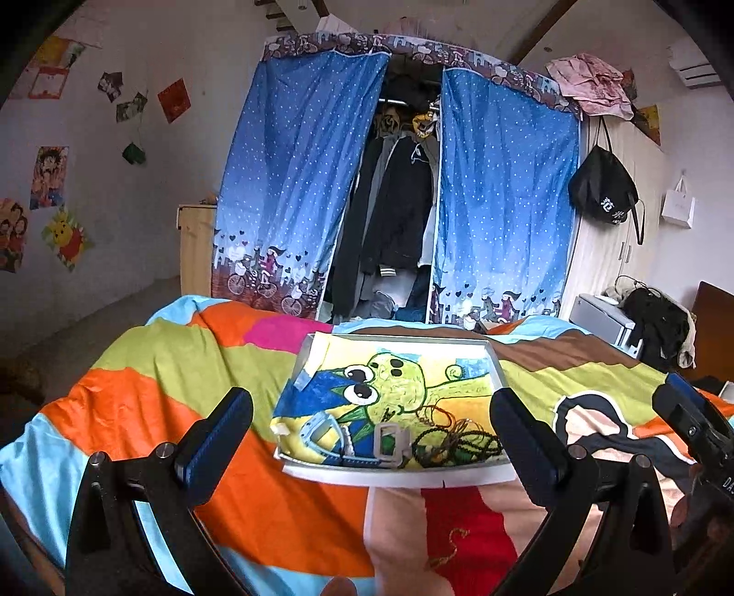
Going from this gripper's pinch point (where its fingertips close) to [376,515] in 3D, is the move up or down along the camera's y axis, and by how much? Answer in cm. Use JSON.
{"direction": "down", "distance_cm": 22.9}

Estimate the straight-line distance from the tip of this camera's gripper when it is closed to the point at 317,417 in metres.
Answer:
0.26

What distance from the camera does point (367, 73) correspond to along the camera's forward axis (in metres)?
0.87

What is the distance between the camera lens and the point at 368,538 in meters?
0.26

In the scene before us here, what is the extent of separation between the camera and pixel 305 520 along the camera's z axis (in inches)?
9.96

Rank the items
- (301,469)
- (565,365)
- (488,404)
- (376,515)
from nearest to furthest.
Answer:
(376,515) → (301,469) → (488,404) → (565,365)

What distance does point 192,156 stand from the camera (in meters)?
1.87

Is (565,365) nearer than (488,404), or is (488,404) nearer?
(488,404)

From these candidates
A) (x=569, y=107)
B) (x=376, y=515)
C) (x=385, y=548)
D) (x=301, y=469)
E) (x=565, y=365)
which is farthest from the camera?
(x=569, y=107)

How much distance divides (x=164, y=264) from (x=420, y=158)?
84.51 inches

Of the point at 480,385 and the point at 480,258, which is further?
the point at 480,258

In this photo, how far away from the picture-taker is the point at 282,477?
0.30 m

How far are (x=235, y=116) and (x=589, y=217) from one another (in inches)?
123.12

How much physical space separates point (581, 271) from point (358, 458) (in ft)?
4.46

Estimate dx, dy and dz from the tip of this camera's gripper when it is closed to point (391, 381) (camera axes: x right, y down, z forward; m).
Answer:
(0.039, 0.088, 0.339)

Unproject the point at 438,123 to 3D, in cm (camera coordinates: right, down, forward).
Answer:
(29.4, -77.9, 96.7)

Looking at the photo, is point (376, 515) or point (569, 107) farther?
point (569, 107)

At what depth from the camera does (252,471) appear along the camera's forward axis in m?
0.30

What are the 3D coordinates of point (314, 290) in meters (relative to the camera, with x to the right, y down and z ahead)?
(-0.232, -0.079, 1.183)

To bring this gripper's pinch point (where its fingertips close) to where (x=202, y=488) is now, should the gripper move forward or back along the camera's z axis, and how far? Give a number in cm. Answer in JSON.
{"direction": "back", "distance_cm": 7.1}

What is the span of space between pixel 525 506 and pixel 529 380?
261mm

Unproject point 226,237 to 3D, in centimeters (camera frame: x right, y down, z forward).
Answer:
(-64.8, -32.5, 113.9)

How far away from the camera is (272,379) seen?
470 millimetres

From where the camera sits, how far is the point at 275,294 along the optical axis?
1222 millimetres

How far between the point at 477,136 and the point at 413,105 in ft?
0.98

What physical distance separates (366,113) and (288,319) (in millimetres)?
869

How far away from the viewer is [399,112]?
39.27 inches
